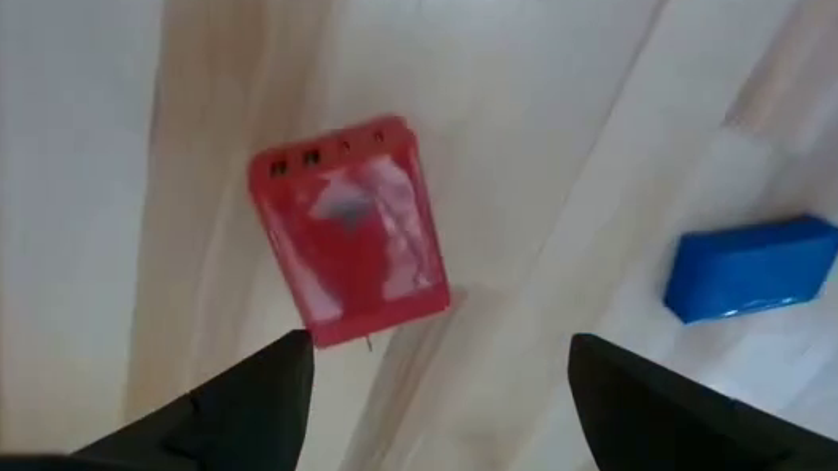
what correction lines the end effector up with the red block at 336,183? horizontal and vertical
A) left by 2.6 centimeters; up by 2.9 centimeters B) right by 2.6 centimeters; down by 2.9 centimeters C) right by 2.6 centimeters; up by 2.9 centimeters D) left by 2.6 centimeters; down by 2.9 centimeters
A) left by 2.6 centimeters; up by 2.9 centimeters
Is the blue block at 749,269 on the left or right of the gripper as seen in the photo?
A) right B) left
A) right
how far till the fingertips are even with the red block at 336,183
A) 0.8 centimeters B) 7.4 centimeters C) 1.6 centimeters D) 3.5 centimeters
D) 3.5 centimeters
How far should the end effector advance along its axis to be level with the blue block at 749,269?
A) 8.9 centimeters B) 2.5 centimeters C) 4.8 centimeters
A) 8.9 centimeters
